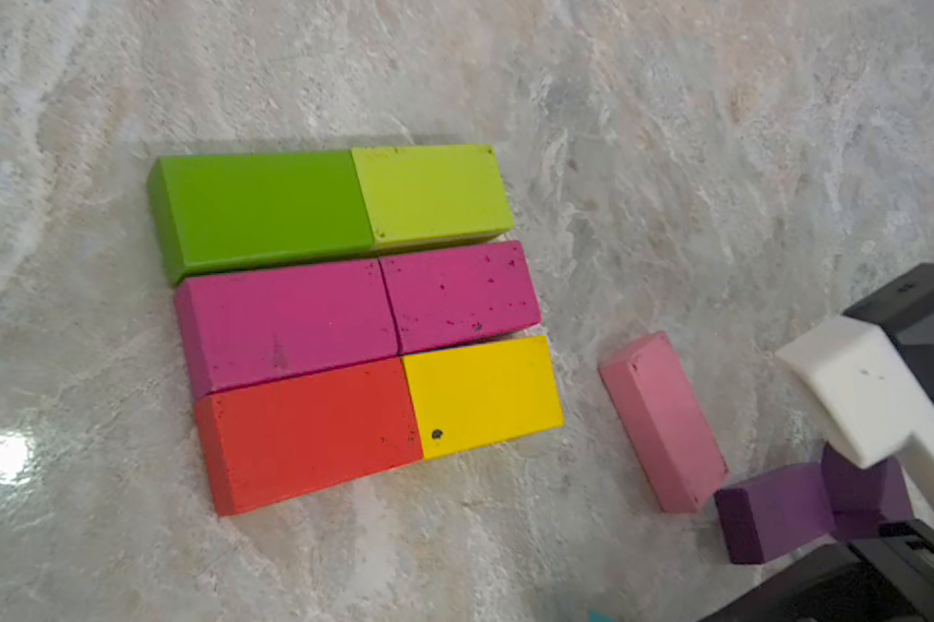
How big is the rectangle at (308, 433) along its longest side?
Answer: approx. 61 mm
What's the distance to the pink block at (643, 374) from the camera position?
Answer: approx. 275 mm
